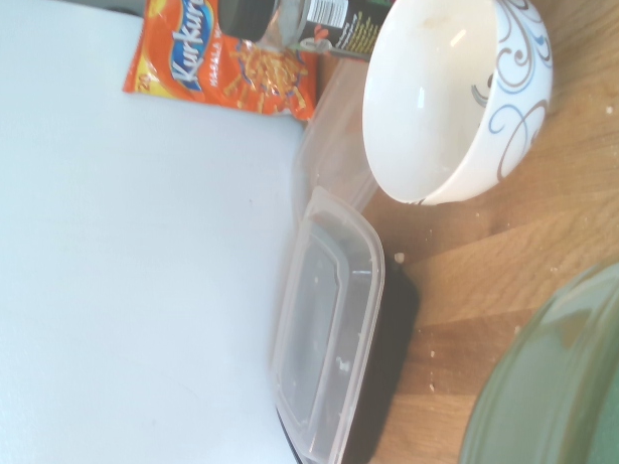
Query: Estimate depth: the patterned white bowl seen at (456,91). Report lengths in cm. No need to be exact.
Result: 42 centimeters
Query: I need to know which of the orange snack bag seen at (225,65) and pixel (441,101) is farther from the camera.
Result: The orange snack bag seen at (225,65)
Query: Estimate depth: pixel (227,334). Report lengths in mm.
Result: 625 millimeters
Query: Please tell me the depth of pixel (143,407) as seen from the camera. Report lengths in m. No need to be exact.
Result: 0.57 meters
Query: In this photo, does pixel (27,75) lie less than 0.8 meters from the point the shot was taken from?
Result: Yes
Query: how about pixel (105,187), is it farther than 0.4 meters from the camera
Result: Yes
